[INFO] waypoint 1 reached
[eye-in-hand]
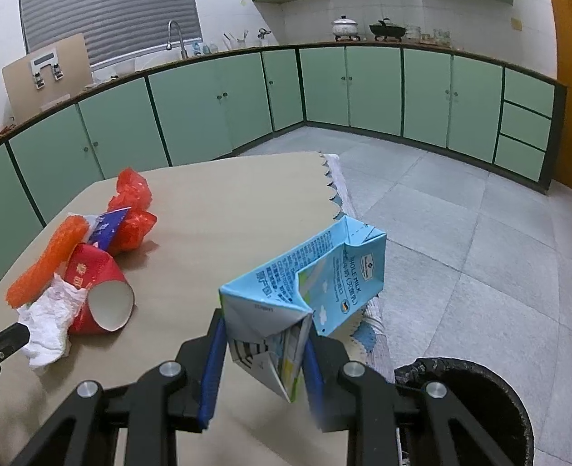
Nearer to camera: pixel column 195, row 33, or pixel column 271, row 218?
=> pixel column 271, row 218
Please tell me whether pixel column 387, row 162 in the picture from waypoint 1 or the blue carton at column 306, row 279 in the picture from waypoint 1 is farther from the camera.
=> pixel column 387, row 162 in the picture from waypoint 1
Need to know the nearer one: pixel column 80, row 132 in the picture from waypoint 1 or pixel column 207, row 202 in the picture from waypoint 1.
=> pixel column 207, row 202 in the picture from waypoint 1
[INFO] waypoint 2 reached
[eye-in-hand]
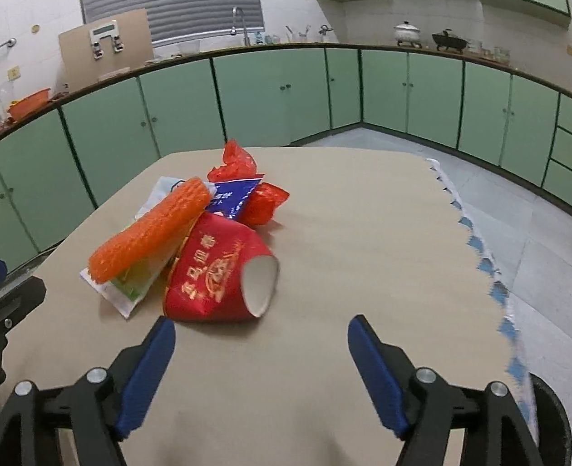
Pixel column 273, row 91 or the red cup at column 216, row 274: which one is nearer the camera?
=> the red cup at column 216, row 274
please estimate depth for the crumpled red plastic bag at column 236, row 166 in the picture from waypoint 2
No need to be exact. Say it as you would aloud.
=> thirty-six centimetres
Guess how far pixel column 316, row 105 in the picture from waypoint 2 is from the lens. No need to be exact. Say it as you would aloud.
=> one hundred ninety-five centimetres
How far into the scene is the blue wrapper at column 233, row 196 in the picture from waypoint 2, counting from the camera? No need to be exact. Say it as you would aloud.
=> twenty-seven centimetres
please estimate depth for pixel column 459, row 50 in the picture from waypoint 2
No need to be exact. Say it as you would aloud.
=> one hundred forty-nine centimetres
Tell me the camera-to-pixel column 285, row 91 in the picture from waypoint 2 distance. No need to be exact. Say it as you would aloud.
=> one hundred seventy-two centimetres
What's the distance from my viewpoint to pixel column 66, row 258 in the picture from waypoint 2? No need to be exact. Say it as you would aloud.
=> twenty-nine centimetres
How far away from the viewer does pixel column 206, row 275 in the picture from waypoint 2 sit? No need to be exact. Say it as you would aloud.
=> twenty-two centimetres
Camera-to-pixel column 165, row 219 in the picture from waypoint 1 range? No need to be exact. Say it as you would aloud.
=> thirty-six centimetres
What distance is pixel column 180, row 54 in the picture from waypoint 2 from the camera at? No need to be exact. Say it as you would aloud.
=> one hundred twenty-eight centimetres
